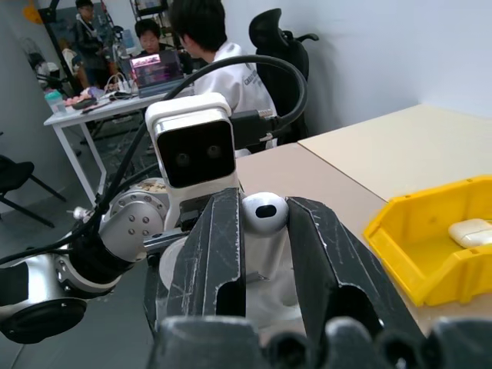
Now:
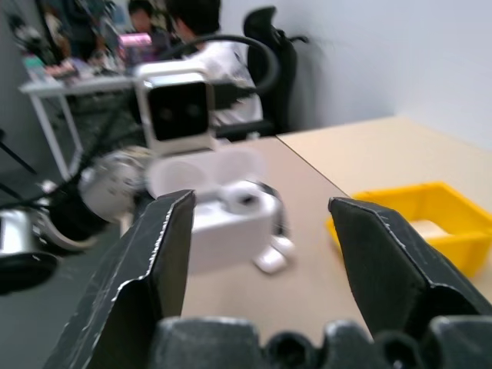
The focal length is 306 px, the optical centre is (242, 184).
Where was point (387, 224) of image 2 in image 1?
on the gripper
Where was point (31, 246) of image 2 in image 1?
[57, 293]
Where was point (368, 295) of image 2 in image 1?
on the gripper
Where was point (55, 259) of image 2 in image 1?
[84, 302]
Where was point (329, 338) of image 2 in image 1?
on the gripper
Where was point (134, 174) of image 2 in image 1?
[152, 212]
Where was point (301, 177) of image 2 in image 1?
[329, 182]
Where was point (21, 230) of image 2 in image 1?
[45, 276]
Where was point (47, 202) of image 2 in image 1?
[67, 247]
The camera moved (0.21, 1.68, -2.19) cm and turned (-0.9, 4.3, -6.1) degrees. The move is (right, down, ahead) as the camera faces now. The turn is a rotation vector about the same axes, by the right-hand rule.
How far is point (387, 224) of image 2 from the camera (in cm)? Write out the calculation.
Match in image 1: it moves with the camera, so can't triangulate
Depth by eye ≈ 7.2 cm
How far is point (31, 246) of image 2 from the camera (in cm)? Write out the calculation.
Match in image 1: (57, 293)
Lens distortion: small
With the camera's turn undone = (57, 293) rotated by (0.9, -4.3, 6.1) degrees = (14, 271)
Shift in y = 271 - 246 = 25 px
Pixels from centre = 271 - 184 = 87 px
Depth = (focal length × move down - pixels from centre × move ahead) / shift = (306 × 1.68 - 87 × (-2.19)) / 25 = (514.08 - (-190.53)) / 25 = 704.61 / 25 = 28.2 cm
